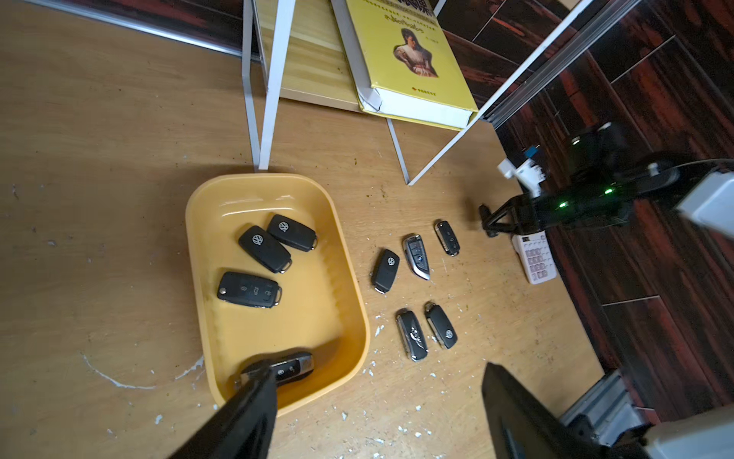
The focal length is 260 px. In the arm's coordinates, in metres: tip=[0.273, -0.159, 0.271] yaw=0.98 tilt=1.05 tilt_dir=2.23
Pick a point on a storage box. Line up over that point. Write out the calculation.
Storage box: at (310, 293)
Where the gripper would land: (264, 381)
Offset right in the picture ≈ 0.040 m
Offset up in the picture ≈ 0.100 m
Picture right, in the arm's axes = (cos(yaw), sin(yaw)) = (cos(0.98), sin(0.98)) = (0.557, 0.830)
Picture up, in the arm's axes = (-sin(yaw), cos(yaw)) = (-0.830, 0.557)
Move = offset right × picture right + offset up × picture up = 0.040 × (0.557, 0.830) + 0.100 × (-0.830, 0.557) = (-0.061, 0.089) m
Target = tip + move = (0.273, -0.159) + (-0.061, 0.089) = (0.212, -0.070) m
Distance to move = √((-0.061)² + 0.089²) = 0.108 m
Lined up to begin with (within 0.02 m)? 0.108 ≥ 0.02, so no
